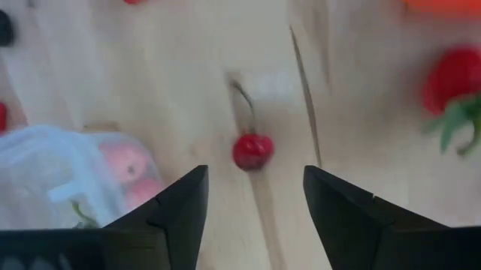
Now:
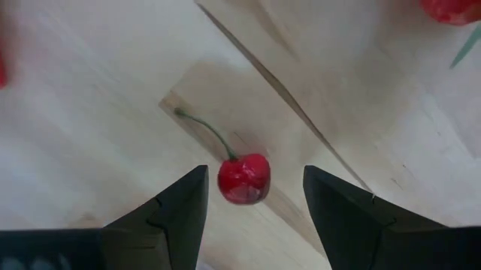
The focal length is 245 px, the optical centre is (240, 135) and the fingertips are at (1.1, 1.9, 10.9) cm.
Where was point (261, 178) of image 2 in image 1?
[264, 156]
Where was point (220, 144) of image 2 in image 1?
[248, 119]
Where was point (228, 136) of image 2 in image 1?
[258, 118]
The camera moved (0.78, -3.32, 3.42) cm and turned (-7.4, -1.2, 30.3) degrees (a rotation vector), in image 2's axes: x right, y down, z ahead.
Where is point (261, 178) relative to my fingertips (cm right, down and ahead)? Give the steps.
In image 1: (264, 156)
Lens distortion: small
With the camera's turn undone = (264, 156) rotated by (7.4, 1.2, -30.3) degrees = (268, 109)
Disparity in y = 109 - 178 = -69 px
Pixels from centre = 109 - 135 = -26 px
Depth = (focal length * move down - pixels from centre * move ahead) / disparity = (245 * (-3.32) - (-26) * 3.42) / (-69) = (-813.4 - (-88.92)) / (-69) = -724.48 / (-69) = 10.5 cm
Right of the camera = (x - centre x) * depth / focal length = (261 - 240) * 10.5 / 245 = 0.9 cm
Down from the camera = (y - centre y) * depth / focal length = (178 - 135) * 10.5 / 245 = 1.8 cm
Offset = (right, down, depth) - fingertips = (0.9, 1.8, 10.5) - (1.1, 1.9, 10.9) = (-0.2, -0.1, -0.4) cm
Between the fingers? yes
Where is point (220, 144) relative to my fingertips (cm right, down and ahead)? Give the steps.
In image 1: (248, 119)
Lens distortion: small
With the camera's turn undone = (248, 119) rotated by (7.4, 1.2, -30.3) degrees = (235, 85)
Disparity in y = 85 - 144 = -59 px
Pixels from centre = 85 - 135 = -50 px
Depth = (focal length * move down - pixels from centre * move ahead) / disparity = (245 * (-3.32) - (-50) * 3.42) / (-59) = (-813.4 - (-171)) / (-59) = -642.4 / (-59) = 10.9 cm
Right of the camera = (x - centre x) * depth / focal length = (220 - 240) * 10.9 / 245 = -0.9 cm
Down from the camera = (y - centre y) * depth / focal length = (144 - 135) * 10.9 / 245 = 0.4 cm
Offset = (right, down, depth) - fingertips = (-0.9, 0.4, 10.9) - (1.1, 1.9, 10.9) = (-2.0, -1.5, 0.0) cm
Between the fingers? maybe
